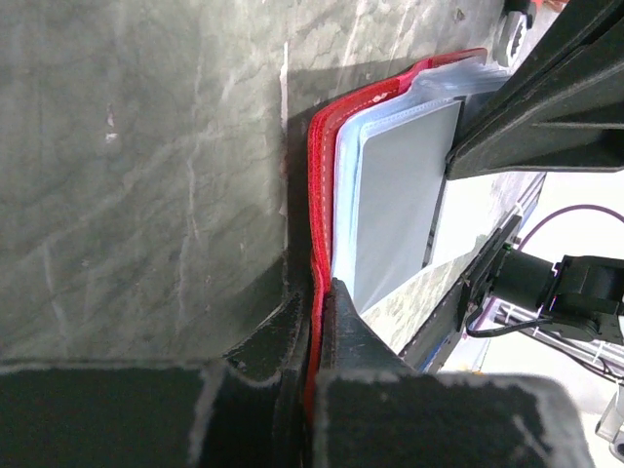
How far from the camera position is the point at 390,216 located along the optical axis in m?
0.160

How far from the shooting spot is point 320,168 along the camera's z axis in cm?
12.1

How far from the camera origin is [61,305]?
0.086 meters

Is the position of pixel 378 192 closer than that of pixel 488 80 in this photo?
Yes

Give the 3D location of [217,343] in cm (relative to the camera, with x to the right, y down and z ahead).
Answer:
(-2.8, 3.3, 13.0)

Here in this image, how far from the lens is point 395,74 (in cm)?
15.9

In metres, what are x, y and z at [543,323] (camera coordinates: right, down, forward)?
(0.252, 0.097, 0.437)

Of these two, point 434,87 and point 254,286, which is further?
point 434,87

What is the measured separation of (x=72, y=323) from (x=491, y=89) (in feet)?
0.560

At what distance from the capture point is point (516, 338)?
94.7 centimetres

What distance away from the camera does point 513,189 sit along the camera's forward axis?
471 mm

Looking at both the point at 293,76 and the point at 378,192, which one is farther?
the point at 378,192

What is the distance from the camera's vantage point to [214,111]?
3.89 inches

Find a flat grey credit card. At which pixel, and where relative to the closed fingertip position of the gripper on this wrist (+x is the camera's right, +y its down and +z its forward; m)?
(398, 195), offset (0.028, -0.033, 0.008)

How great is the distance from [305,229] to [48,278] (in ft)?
0.266

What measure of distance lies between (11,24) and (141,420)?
0.063m

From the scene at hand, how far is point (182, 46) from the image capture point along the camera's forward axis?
8.7 centimetres
